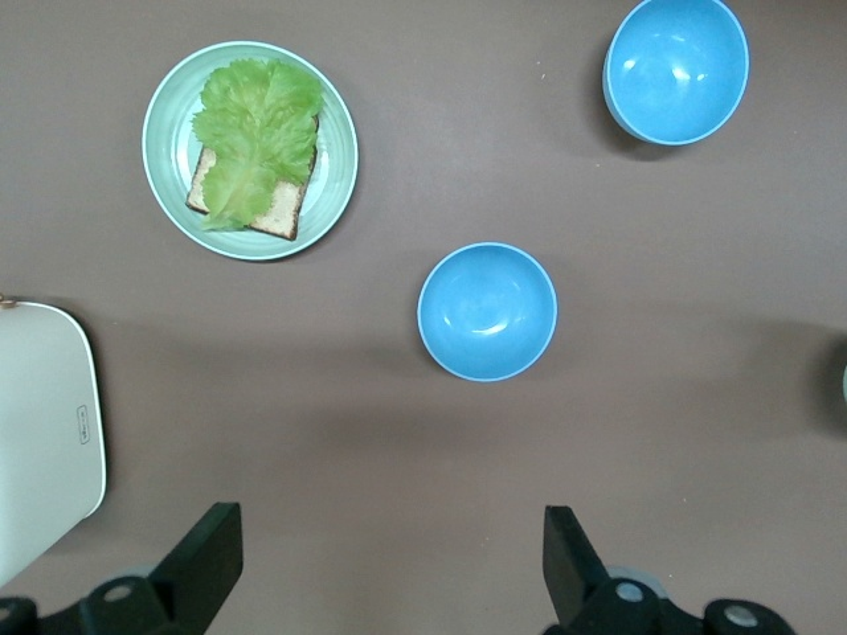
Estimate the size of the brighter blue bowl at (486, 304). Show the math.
Actual span: about 13.6 cm
Opposite edges: (437, 361), (536, 262)
Span in the image = sqrt((536 - 437)^2 + (361 - 262)^2) = 140 px
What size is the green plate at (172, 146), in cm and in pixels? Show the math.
Actual span: about 20.1 cm
Opposite edges: (170, 71), (328, 229)
Span in the image = sqrt((328 - 170)^2 + (229 - 71)^2) = 223 px
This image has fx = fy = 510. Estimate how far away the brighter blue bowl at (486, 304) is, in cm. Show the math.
Depth = focal length * actual span / span in the image = 510 * 13.6 / 140 = 49.5 cm
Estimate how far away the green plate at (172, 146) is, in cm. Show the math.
Depth = focal length * actual span / span in the image = 510 * 20.1 / 223 = 46.0 cm
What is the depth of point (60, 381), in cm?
46.3
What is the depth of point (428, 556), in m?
0.586
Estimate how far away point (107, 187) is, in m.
0.502
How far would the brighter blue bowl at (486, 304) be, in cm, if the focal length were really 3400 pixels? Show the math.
Depth = focal length * actual span / span in the image = 3400 * 13.6 / 140 = 330.3 cm
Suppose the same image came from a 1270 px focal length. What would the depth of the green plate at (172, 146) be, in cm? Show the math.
Depth = focal length * actual span / span in the image = 1270 * 20.1 / 223 = 114.5 cm
